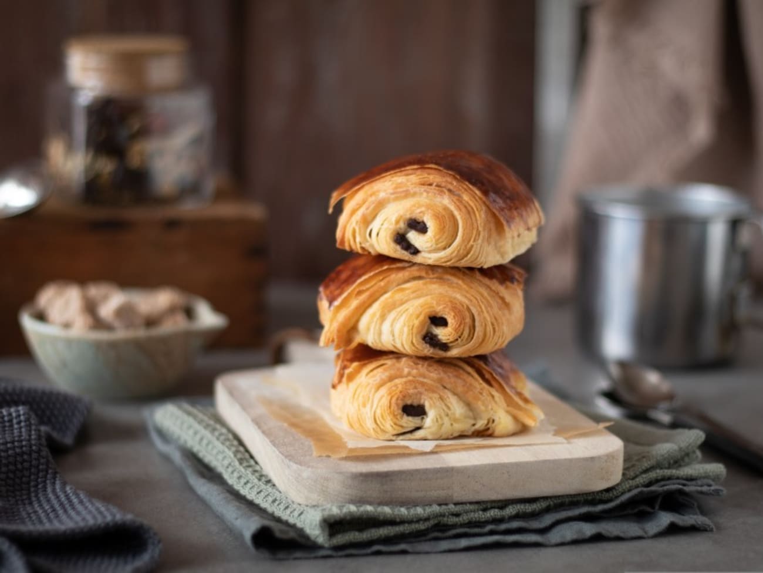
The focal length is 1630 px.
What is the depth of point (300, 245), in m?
1.320
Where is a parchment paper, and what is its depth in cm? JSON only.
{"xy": [338, 442], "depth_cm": 79.0}
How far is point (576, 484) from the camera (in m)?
0.782
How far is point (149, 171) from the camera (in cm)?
108.5
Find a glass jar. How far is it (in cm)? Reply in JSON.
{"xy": [130, 122], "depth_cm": 107.7}
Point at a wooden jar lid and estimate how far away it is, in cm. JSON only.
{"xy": [127, 63], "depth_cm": 107.8}
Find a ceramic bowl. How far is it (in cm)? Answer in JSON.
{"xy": [121, 354], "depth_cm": 94.0}
